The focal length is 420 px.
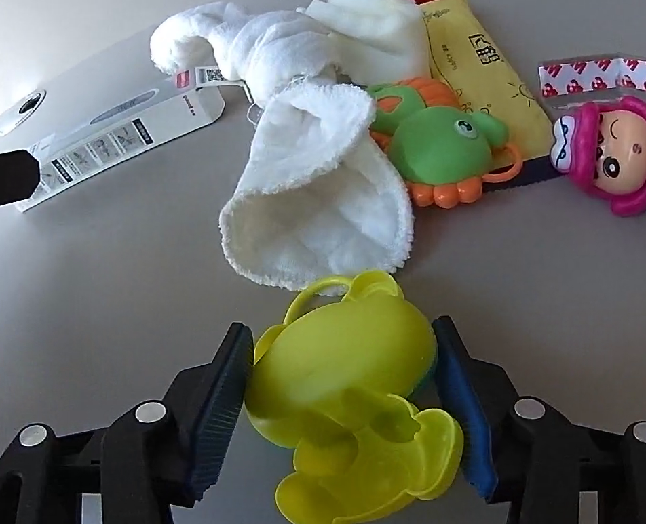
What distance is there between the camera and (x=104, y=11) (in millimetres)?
300

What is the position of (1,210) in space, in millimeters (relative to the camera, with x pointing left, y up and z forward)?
(217, 29, 218)

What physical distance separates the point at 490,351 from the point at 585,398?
1.39 inches

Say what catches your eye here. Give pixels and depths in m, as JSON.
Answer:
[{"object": "yellow packet", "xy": [477, 63], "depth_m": 0.172}, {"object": "pink doll", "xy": [633, 165], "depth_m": 0.109}, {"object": "red-printed tape strip", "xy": [619, 76], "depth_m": 0.145}, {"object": "twisted white cloth", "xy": [314, 151], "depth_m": 0.124}, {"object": "yellow-green plastic toy", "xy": [348, 402], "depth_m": 0.091}]

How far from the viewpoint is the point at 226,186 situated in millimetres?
181

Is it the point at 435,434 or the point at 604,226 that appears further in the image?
the point at 604,226

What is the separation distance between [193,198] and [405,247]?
0.101 meters

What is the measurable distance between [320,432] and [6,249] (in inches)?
8.57

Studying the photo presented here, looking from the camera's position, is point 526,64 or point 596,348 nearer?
point 596,348

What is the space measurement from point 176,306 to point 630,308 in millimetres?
165

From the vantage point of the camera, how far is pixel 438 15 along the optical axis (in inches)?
7.66

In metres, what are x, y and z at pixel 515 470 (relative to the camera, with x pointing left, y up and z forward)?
(-0.035, -0.040, 0.065)

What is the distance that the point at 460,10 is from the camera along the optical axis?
0.624 feet

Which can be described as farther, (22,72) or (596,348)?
(22,72)

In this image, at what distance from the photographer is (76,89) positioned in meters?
0.291

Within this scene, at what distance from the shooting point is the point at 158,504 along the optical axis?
0.056 meters

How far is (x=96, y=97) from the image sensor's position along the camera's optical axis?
0.270 metres

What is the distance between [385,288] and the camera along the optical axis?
0.117m
